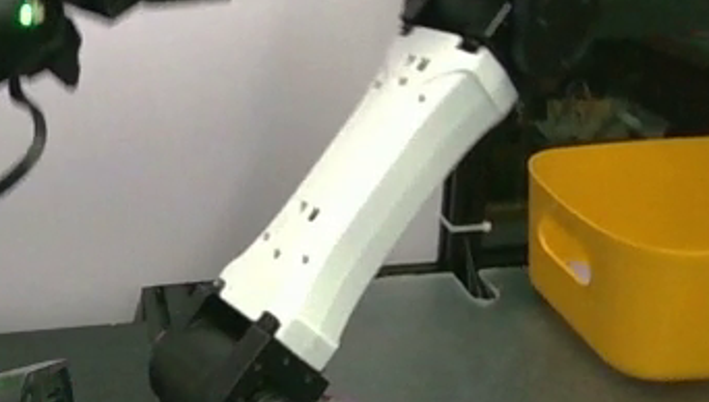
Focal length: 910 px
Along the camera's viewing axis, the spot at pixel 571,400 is 709 mm out.
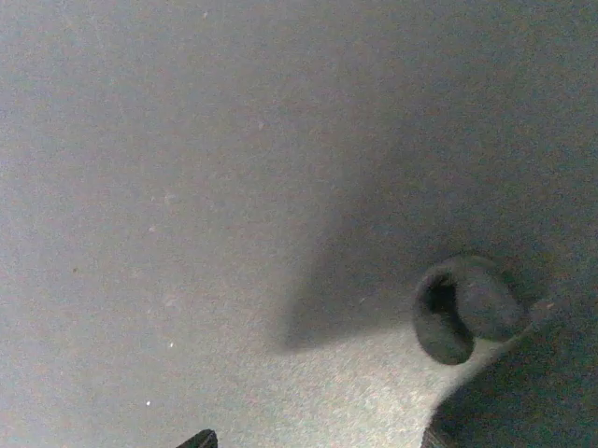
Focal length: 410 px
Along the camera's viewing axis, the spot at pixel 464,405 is 102 mm out.
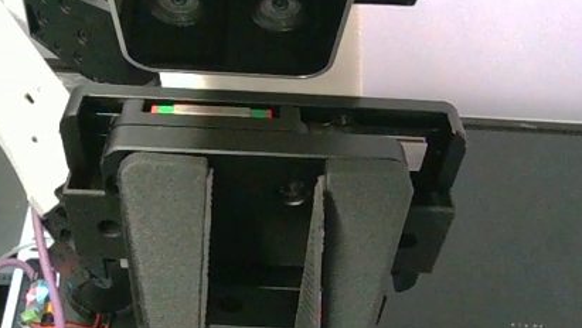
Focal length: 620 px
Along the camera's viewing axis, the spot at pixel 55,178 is 388 mm out.
